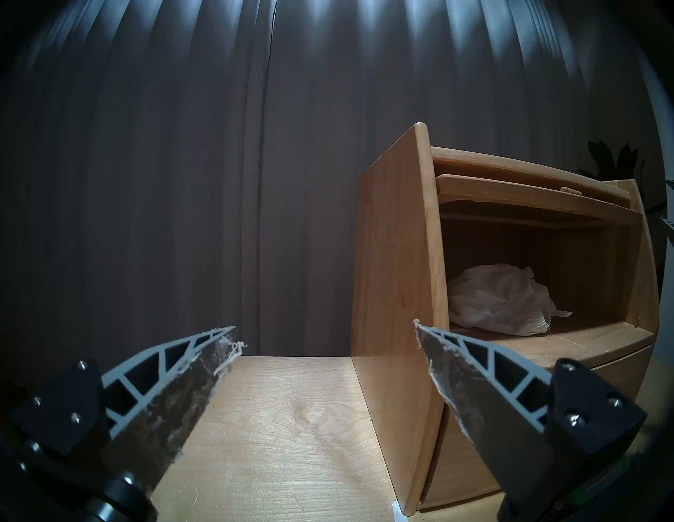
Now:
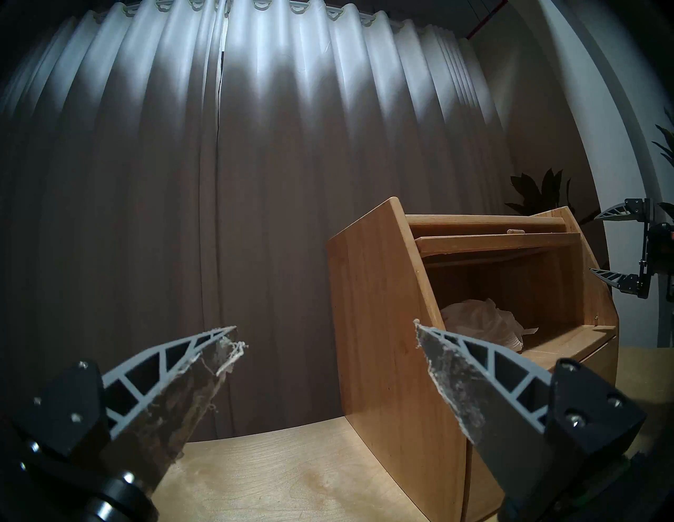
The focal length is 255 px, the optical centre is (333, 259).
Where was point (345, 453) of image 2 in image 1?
[338, 391]
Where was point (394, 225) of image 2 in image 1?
[414, 157]
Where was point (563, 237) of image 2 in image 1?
[624, 213]
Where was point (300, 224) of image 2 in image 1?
[345, 159]
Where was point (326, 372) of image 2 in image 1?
[351, 312]
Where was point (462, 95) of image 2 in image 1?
[544, 41]
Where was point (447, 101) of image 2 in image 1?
[528, 45]
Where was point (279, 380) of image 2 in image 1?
[306, 311]
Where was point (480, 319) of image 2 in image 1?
[508, 288]
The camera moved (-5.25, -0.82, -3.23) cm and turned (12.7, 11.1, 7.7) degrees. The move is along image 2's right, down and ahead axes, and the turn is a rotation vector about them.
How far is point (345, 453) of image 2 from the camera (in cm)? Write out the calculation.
In image 1: (338, 391)
Lens distortion: too large to triangulate
Estimated depth ≈ 39.9 cm
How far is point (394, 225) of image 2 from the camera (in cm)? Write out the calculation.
In image 1: (414, 157)
Lens distortion: small
With the camera's turn undone = (414, 157) rotated by (-12.7, -11.1, -7.7) degrees = (350, 215)
Shift in x = 350 − 394 = -44 px
Pixels from centre = 350 − 333 = 17 px
Depth = (focal length × move right − pixels from centre × move ahead) / shift = (255 × (-5.25) − 17 × (-3.23)) / (-44) = (-1338.75 − (-54.91)) / (-44) = -1283.84 / (-44) = 29.2 cm
